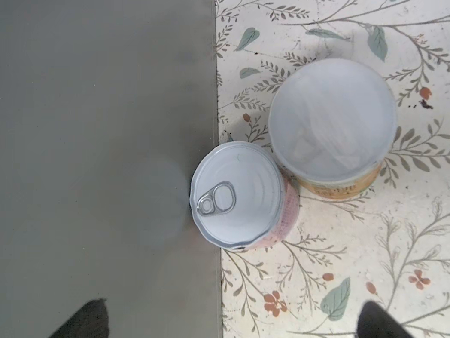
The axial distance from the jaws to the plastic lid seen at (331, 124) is 4.0 in.
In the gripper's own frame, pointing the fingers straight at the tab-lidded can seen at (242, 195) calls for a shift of 0.4 in right and 1.3 in down.
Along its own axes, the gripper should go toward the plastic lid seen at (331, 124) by 2.5 in right and 0.9 in up.
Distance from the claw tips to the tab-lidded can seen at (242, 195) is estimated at 4.7 in.
